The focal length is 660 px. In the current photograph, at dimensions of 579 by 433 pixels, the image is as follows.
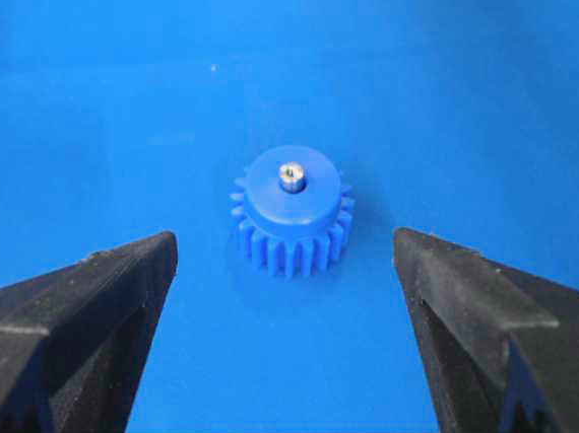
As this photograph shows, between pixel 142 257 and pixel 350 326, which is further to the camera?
pixel 350 326

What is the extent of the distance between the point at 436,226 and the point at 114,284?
279 millimetres

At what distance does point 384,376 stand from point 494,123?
0.595 ft

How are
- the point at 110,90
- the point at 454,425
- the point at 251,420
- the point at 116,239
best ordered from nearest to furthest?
the point at 454,425
the point at 251,420
the point at 116,239
the point at 110,90

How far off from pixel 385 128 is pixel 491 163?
0.066 meters

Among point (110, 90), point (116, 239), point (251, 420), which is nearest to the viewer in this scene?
point (251, 420)

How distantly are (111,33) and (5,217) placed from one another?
0.154 metres

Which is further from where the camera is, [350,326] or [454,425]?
[350,326]

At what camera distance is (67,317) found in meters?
0.092

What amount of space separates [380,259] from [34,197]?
0.646 ft

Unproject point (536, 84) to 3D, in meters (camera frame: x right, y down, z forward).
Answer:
(0.160, -0.086, 0.428)

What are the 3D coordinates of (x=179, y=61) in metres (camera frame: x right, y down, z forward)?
(-0.072, -0.102, 0.434)

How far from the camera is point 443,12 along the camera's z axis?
46.5cm

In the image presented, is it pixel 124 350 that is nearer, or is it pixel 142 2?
pixel 124 350

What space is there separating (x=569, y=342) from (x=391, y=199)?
0.295 meters

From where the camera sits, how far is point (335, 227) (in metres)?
0.333

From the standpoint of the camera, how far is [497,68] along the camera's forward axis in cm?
43.5

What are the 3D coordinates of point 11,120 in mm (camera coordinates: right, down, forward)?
(-170, -59, 403)

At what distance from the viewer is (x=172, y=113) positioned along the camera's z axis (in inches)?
16.10

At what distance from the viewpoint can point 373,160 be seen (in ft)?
1.284

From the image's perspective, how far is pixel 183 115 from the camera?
408 millimetres

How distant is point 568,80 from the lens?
431mm

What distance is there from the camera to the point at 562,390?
74 mm
